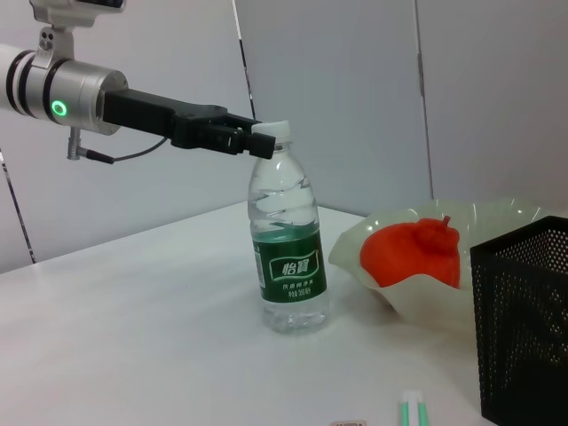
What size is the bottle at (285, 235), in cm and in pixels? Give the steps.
Physical size ≈ 17.4 cm
Edge pixels: (271, 123), (298, 330)
Size in the image = √((298 - 271)² + (330 - 123)²) = 209 px
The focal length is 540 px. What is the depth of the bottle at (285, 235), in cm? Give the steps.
Depth = focal length × physical size / size in the image = 540 × 17.4 / 209 = 45.0 cm
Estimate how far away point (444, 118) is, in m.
0.59
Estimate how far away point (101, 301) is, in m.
0.61
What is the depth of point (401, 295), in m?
0.41
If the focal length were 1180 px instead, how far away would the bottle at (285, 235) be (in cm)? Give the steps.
Depth = focal length × physical size / size in the image = 1180 × 17.4 / 209 = 98.2 cm
